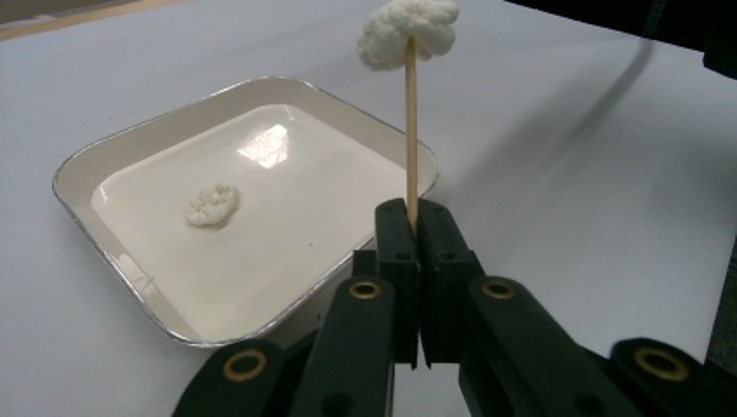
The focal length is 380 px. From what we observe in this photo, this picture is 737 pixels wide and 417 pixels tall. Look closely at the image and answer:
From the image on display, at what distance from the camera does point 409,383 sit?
0.137m

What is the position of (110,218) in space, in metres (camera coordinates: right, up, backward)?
(-0.127, -0.005, -0.185)

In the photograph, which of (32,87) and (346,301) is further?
(32,87)

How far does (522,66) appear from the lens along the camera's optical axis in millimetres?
322

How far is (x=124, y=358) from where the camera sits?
13.9cm

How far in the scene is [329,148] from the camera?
229mm

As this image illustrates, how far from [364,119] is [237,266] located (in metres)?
0.114

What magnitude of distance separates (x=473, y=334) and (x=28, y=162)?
263 millimetres

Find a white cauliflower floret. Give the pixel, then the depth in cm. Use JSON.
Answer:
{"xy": [409, 30], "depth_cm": 10.2}

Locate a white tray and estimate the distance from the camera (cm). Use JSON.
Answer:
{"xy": [287, 216], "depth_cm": 18.9}

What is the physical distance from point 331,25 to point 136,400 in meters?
0.350

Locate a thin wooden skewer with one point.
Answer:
(411,131)

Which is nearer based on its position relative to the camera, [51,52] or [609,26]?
[51,52]

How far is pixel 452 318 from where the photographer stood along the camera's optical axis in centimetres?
7.3

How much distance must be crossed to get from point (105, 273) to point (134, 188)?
5.3 cm

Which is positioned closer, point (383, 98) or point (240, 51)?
point (383, 98)

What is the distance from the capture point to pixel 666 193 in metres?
0.214

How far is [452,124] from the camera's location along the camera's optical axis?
0.845 feet

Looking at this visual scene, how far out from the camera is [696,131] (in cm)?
26.1

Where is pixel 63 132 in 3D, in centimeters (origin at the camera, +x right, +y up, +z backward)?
(-19.1, 4.8, -23.4)
